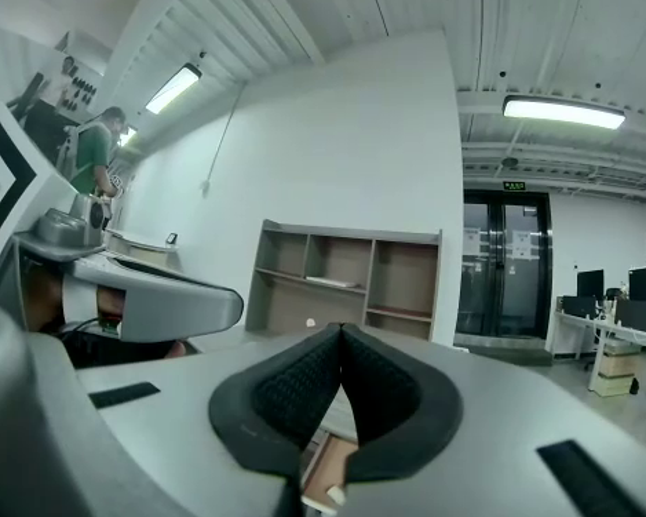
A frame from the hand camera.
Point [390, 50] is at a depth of 978 millimeters.
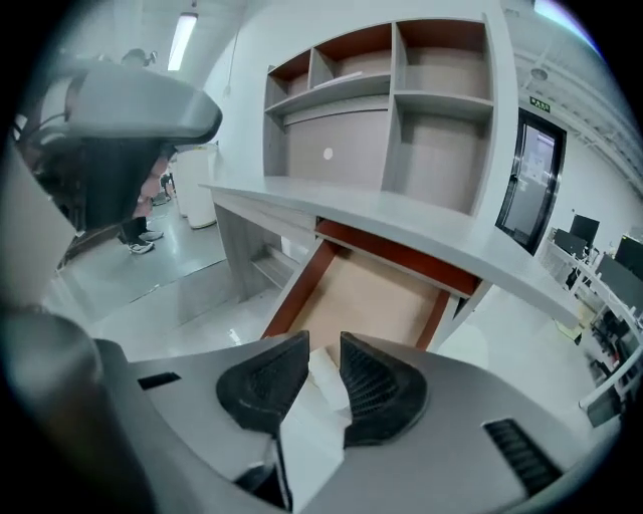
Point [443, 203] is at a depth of 388 millimeters.
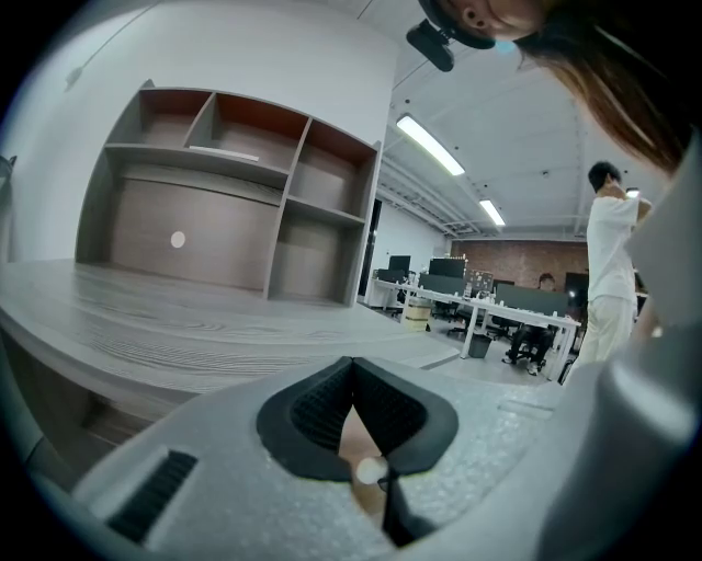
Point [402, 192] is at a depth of 3616 millimeters.
